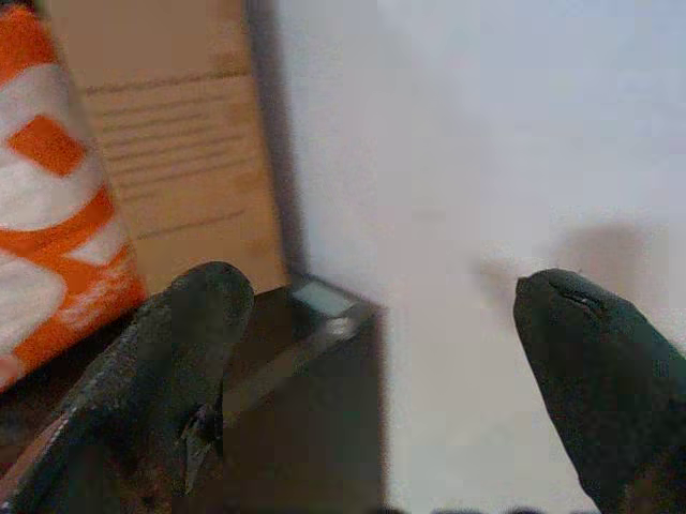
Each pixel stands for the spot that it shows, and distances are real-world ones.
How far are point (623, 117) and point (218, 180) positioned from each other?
0.373 metres

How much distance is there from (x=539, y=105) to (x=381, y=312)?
0.317 meters

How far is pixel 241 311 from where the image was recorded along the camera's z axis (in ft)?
0.309

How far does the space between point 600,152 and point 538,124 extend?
5.1 centimetres

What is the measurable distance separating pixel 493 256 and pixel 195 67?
34.1 centimetres

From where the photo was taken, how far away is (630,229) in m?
0.330

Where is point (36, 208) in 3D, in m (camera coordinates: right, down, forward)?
(-0.285, -0.045, 0.404)

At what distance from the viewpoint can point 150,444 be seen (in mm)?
63

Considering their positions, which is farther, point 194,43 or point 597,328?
point 194,43

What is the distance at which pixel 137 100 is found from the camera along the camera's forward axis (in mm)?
406

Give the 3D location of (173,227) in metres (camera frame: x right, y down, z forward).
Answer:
(-0.184, -0.032, 0.470)

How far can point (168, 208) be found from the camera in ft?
1.505

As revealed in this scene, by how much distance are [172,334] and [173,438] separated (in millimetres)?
16

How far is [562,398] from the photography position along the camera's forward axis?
8.2 centimetres

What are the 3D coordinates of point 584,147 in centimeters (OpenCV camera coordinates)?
(18.3, -8.4, 32.9)

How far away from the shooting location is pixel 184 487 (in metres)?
0.071

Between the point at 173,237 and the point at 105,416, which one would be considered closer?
the point at 105,416

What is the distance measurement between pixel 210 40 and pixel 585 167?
0.355m

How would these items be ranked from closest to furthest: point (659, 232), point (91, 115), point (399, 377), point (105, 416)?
point (105, 416) < point (659, 232) < point (91, 115) < point (399, 377)

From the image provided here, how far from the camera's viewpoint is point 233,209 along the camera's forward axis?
0.493 metres

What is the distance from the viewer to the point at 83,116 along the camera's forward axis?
394mm

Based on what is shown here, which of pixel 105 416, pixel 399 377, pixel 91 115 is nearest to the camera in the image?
pixel 105 416

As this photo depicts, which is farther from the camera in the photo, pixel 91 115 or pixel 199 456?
pixel 91 115
